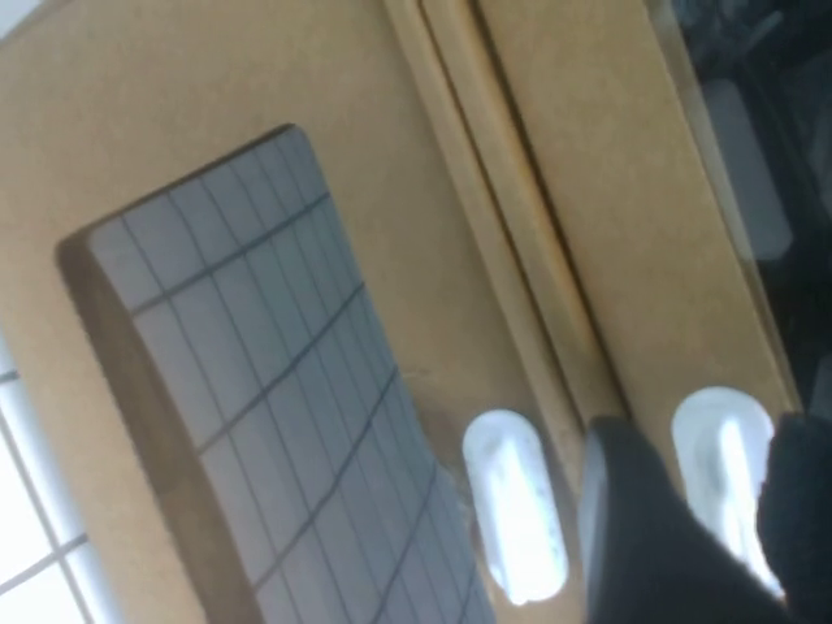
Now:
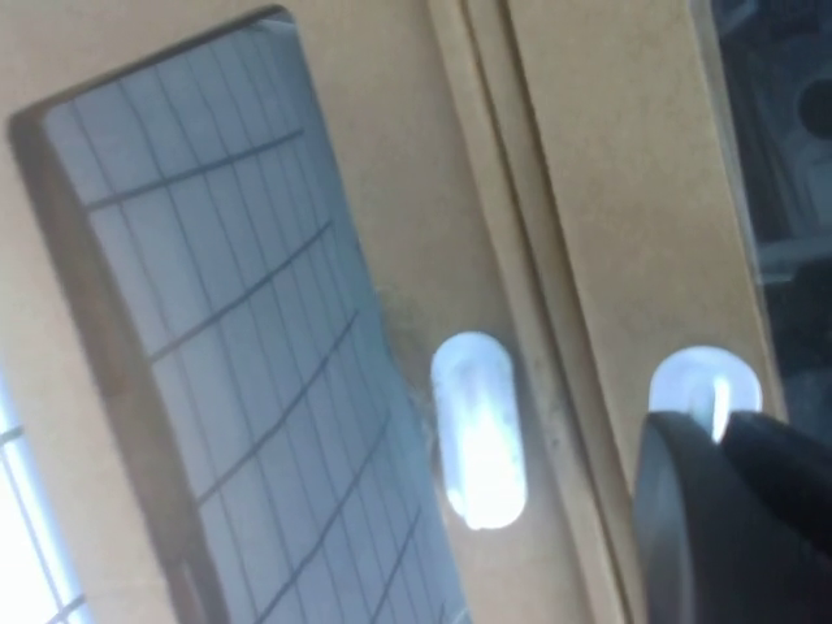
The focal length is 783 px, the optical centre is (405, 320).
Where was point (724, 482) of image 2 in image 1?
on the gripper
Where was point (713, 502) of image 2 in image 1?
on the gripper
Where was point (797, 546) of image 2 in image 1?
on the gripper
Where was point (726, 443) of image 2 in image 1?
on the gripper
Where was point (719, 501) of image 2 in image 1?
on the gripper
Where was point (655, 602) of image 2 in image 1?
on the gripper
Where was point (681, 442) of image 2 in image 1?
on the gripper
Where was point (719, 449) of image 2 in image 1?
on the gripper
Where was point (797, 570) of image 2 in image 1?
on the gripper
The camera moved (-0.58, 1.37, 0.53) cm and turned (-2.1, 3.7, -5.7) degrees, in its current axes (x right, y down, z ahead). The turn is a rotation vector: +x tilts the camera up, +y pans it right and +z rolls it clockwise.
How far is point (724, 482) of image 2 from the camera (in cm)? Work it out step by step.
Match in image 1: it moves with the camera, so can't triangulate
Estimated depth ≈ 9.1 cm
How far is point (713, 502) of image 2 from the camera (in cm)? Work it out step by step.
Match in image 1: it moves with the camera, so can't triangulate
Estimated depth ≈ 8.8 cm
